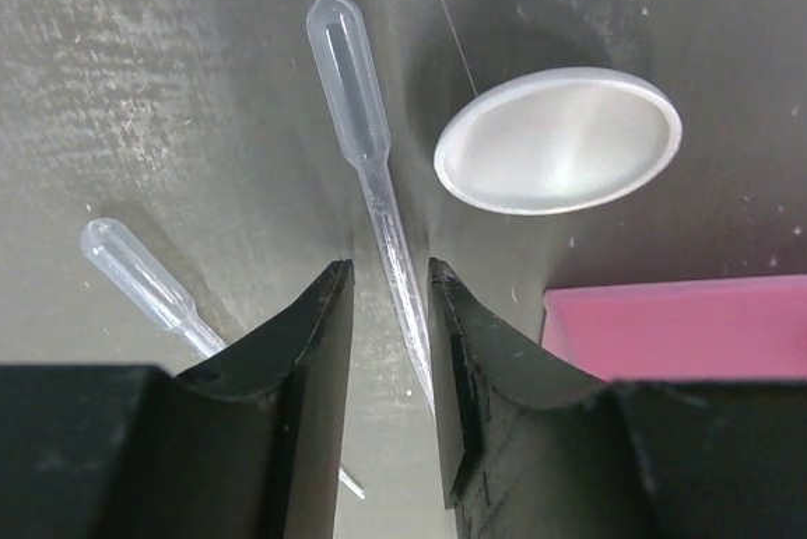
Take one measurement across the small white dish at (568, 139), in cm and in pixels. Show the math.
Real span ≈ 5.1 cm
Opposite edges: (434, 166), (678, 117)
Apparent span = √((678 - 434)² + (166 - 117)²) = 249 px
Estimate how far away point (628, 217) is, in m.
0.152
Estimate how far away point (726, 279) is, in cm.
16.6
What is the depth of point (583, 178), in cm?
13.5
